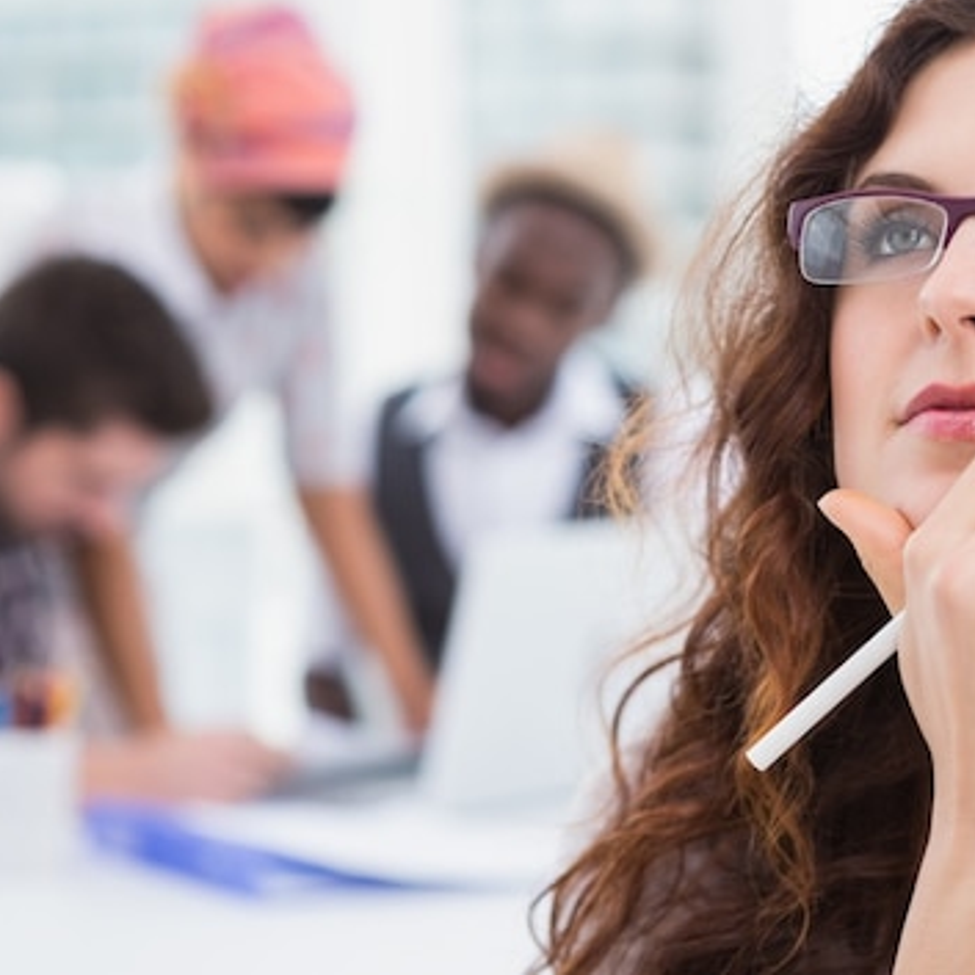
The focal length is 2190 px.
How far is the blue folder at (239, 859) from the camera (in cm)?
221.7
